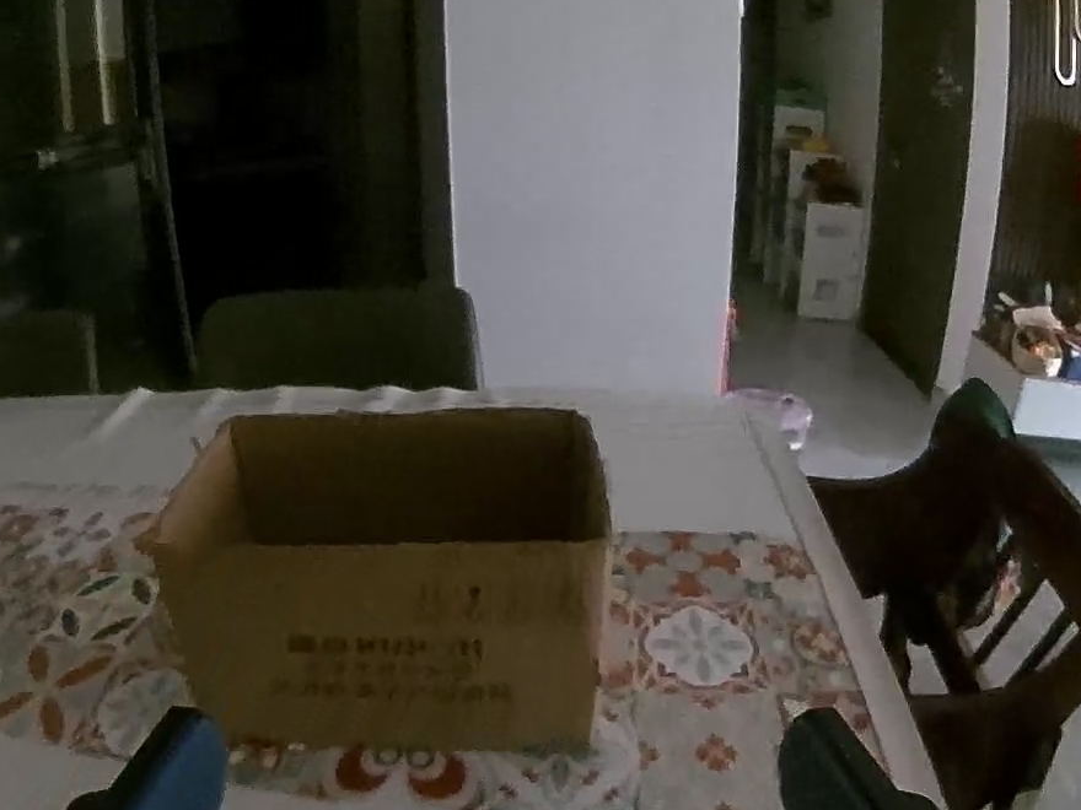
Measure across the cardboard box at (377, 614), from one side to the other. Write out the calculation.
Actual size ≈ 20.1 cm
Opposite edges: (374, 414), (380, 746)
Size in pixels = √((380 - 374)² + (746 - 414)²) = 332 px
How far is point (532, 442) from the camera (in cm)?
47.0
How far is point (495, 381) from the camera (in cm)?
167.1
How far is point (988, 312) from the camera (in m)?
2.15
